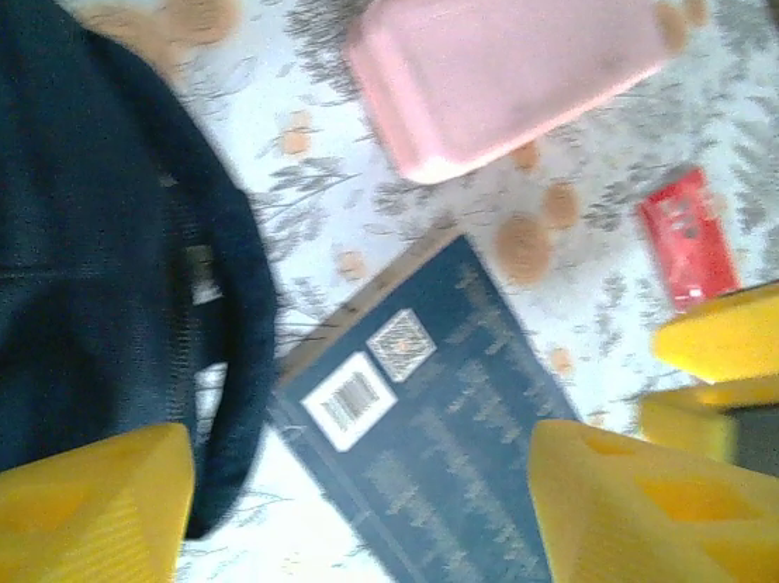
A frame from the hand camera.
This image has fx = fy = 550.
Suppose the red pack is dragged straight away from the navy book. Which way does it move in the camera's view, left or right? right
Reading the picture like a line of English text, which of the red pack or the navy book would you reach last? the red pack
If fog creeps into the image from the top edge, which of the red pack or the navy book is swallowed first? the red pack
